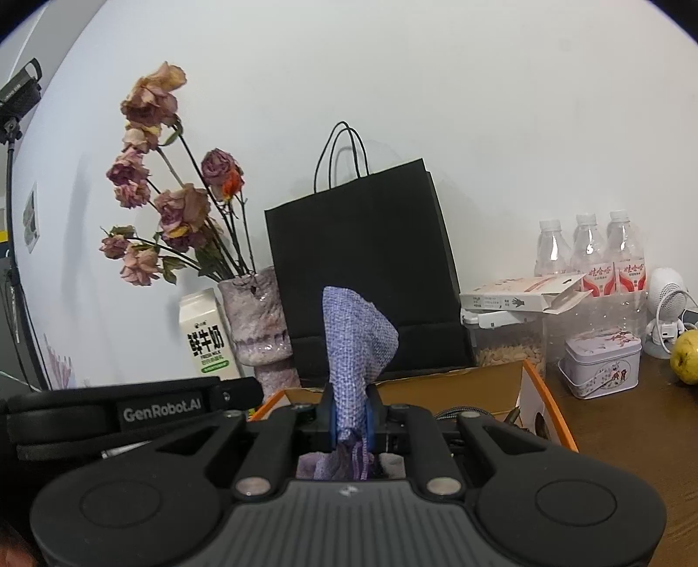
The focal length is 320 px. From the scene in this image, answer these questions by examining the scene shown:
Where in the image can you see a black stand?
(9,190)

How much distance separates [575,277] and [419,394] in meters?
0.251

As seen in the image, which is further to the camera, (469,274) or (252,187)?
(252,187)

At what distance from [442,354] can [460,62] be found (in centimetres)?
45.8

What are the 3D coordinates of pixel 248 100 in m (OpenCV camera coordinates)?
(-0.203, -0.431, 0.524)

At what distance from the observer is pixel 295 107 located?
1.632ft

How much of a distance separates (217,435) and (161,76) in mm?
404

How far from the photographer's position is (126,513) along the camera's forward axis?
39 millimetres

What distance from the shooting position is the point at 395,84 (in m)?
0.429

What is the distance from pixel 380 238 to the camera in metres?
0.399

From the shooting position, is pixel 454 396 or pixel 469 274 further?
pixel 469 274

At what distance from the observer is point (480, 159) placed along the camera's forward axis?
42.1cm

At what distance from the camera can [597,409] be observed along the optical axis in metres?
0.295

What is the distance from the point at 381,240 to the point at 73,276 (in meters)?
1.317

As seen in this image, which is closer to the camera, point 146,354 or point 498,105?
point 498,105

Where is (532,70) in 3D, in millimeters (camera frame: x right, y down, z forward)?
(286, -384, 339)

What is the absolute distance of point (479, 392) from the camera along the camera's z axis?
0.366m

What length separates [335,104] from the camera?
1.551ft
